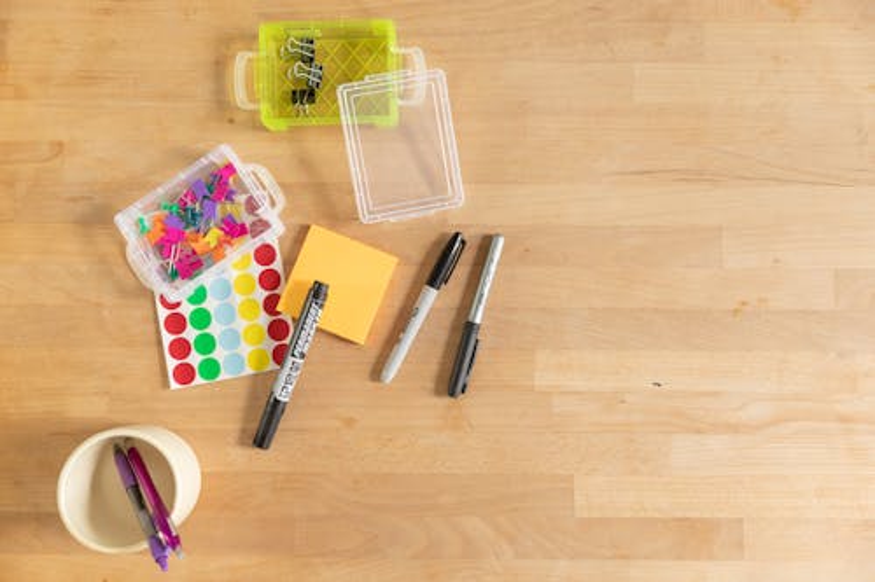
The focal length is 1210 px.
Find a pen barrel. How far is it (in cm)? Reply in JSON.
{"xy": [291, 366], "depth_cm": 90.9}
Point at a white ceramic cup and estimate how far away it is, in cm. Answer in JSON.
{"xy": [107, 493], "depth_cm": 88.0}
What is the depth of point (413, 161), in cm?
93.9
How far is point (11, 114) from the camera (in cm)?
93.8
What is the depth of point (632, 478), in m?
0.933
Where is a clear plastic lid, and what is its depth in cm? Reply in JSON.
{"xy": [401, 145], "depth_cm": 93.9}
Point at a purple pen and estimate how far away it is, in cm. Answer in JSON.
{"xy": [140, 507], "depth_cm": 86.3}
